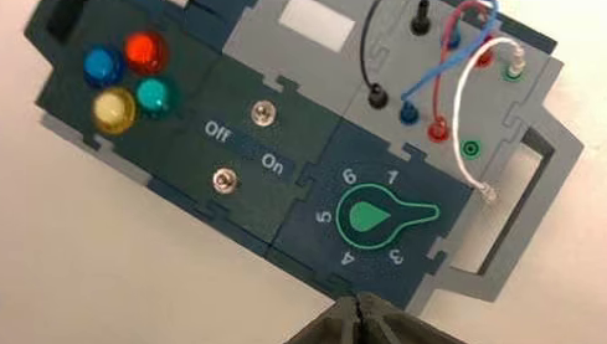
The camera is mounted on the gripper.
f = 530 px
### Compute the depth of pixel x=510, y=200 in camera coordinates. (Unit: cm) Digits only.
41.4

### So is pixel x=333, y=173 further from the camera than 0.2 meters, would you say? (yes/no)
yes

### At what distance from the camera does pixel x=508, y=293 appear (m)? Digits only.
0.406

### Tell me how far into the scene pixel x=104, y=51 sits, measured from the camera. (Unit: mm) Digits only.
391

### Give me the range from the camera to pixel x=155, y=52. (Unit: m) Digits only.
0.385

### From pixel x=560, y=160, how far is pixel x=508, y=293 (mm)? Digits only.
129

